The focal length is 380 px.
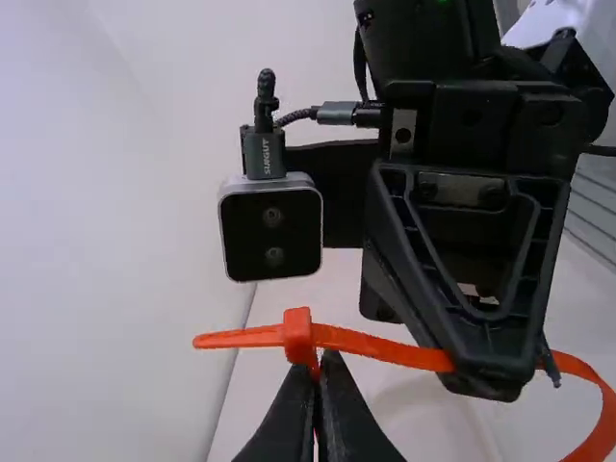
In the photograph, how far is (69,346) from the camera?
0.468 m

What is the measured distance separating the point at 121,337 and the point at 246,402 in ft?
0.802

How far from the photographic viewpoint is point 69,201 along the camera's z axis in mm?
562

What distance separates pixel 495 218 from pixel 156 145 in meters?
0.875

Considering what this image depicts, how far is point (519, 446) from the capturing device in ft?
1.334

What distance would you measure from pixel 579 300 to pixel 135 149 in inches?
33.00

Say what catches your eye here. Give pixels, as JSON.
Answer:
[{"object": "single red-orange plastic cable tie", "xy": [299, 333]}]

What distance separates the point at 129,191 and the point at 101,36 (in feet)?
1.328

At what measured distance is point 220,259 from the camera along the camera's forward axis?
929 millimetres

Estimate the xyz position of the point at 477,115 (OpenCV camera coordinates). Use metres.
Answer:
(0.059, -0.044, 0.136)

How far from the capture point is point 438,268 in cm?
9.9

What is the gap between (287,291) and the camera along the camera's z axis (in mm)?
940

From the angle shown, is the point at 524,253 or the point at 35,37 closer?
the point at 524,253

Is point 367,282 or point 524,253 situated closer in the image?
point 524,253

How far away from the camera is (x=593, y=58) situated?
231mm

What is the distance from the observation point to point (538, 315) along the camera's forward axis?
3.42 inches

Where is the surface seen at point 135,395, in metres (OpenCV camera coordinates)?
(-0.257, 0.227, 0.528)

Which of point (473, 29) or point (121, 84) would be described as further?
point (121, 84)
